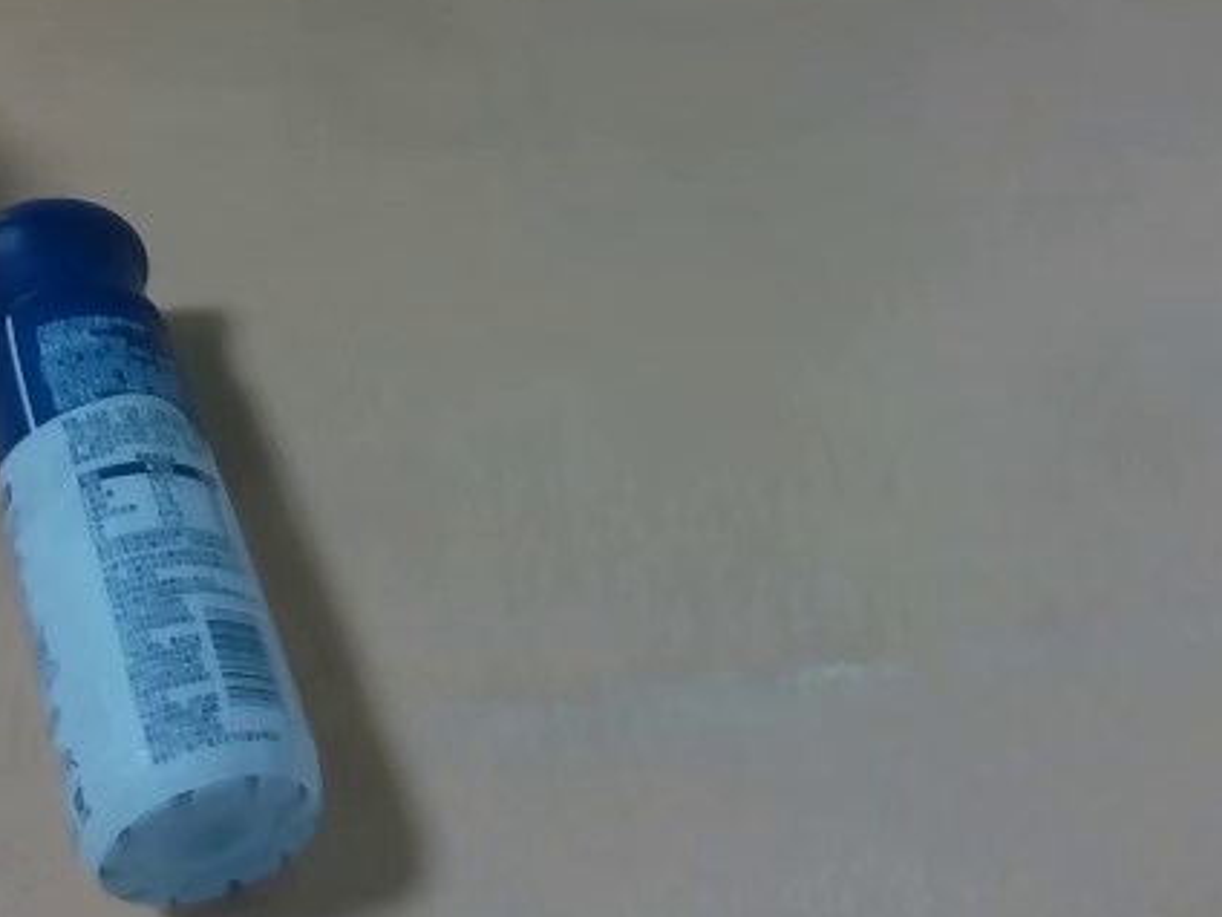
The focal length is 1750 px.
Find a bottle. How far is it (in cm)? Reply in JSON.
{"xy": [183, 748], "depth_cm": 35.0}
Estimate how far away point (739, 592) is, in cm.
42.4
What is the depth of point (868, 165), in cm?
52.4
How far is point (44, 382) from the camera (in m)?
0.407
